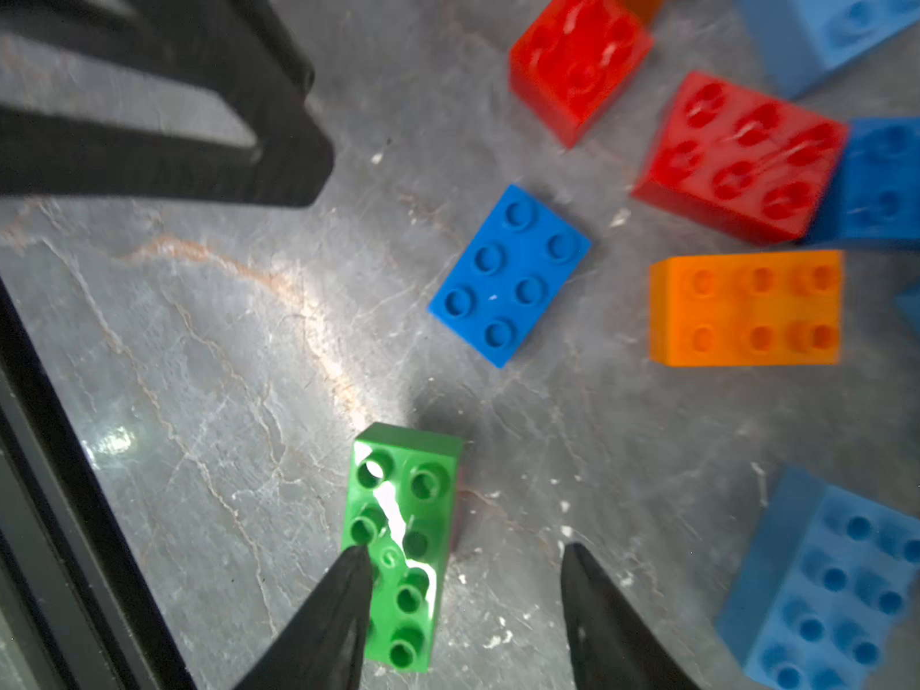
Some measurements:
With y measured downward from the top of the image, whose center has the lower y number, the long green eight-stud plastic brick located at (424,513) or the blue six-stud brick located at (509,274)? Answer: the blue six-stud brick
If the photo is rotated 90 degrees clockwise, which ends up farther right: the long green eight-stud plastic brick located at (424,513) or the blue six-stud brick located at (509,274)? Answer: the blue six-stud brick
